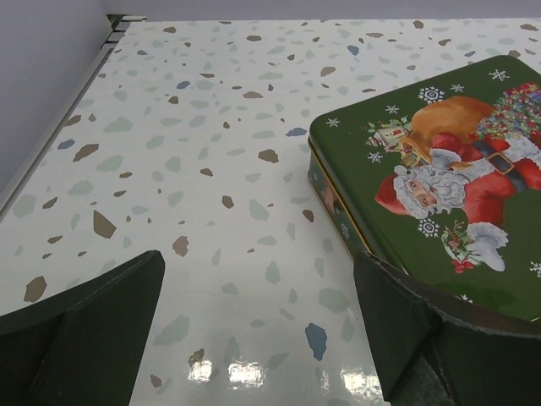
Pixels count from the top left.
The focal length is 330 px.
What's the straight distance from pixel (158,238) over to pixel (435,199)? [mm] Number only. 191
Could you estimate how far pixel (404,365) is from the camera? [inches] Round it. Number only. 4
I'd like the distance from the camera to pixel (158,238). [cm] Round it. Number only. 25
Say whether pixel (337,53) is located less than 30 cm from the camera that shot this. nope
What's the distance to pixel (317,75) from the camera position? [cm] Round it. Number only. 36
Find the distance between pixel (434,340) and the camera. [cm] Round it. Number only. 8
